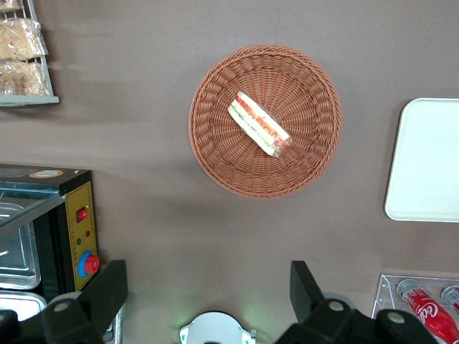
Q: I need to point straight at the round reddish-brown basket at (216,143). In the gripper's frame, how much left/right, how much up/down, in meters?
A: left by 0.018, up by 0.048
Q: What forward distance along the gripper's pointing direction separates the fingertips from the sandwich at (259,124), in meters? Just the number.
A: 0.353
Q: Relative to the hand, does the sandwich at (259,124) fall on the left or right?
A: right
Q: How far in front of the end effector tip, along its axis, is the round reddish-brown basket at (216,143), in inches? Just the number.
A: 17.5
